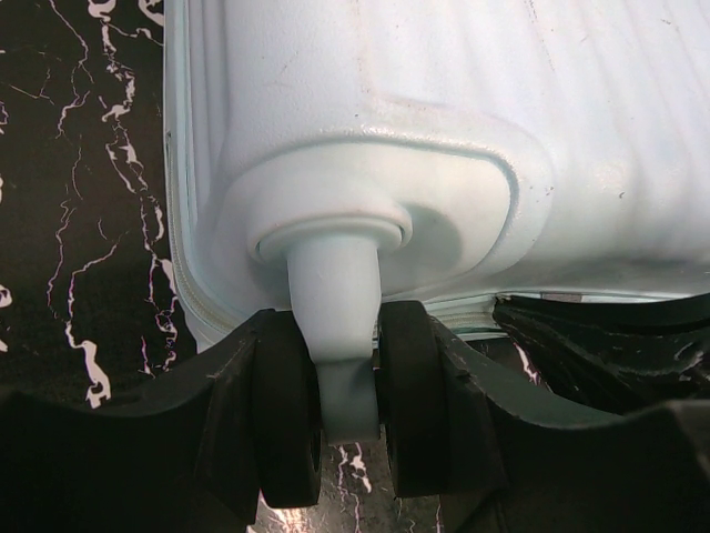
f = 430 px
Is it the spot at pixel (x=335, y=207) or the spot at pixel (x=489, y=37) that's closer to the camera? the spot at pixel (x=335, y=207)
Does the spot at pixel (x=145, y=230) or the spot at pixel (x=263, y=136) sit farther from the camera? the spot at pixel (x=145, y=230)
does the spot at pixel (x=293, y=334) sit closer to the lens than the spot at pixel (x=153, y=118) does yep
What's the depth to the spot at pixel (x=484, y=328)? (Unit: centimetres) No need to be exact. 24 cm
